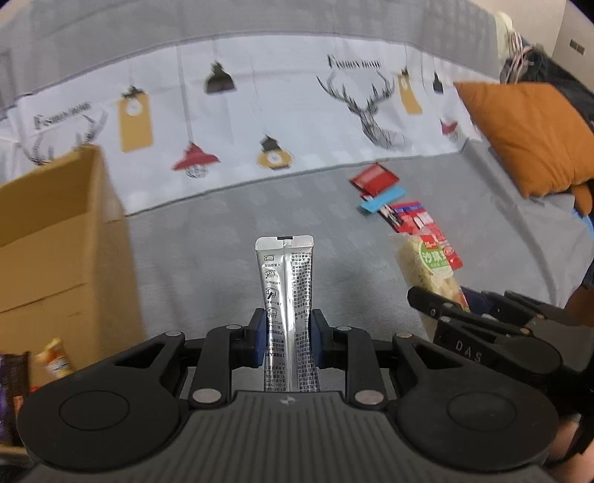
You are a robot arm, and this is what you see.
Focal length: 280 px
Please estimate how far the spot at 298,268 lies from the silver foil stick sachet at 286,297. Answer in a sentence.
The distance is about 20 mm.
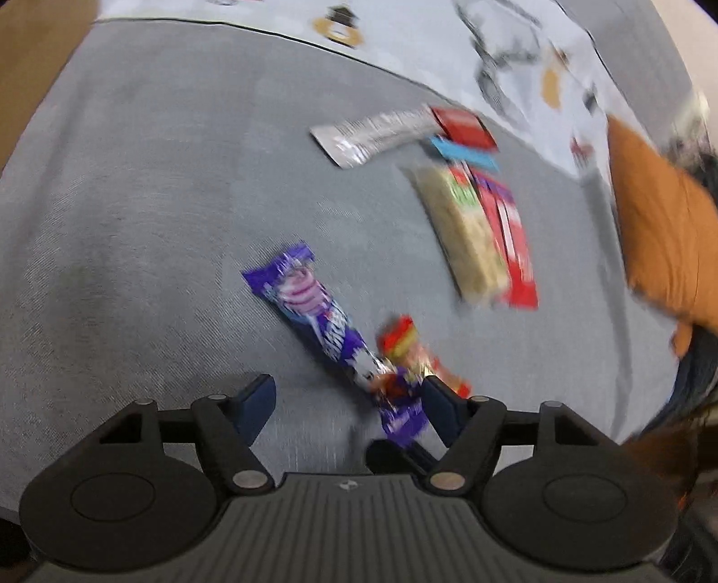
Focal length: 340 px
Please estimate how far the purple snack bar at 314,314 lies from the spot at 167,207. Answer in a sentence.
The distance is about 103 mm.
